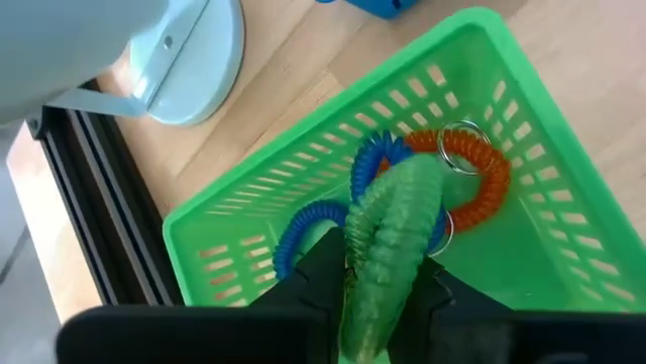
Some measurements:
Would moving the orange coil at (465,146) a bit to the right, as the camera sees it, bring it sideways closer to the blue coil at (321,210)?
No.
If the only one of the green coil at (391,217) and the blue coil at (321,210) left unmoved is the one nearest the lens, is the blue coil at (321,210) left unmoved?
No.
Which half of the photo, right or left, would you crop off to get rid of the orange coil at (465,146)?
Right.
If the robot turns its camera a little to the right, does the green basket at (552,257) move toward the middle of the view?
Yes.
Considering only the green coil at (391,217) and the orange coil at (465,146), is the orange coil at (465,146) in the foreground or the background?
The background.
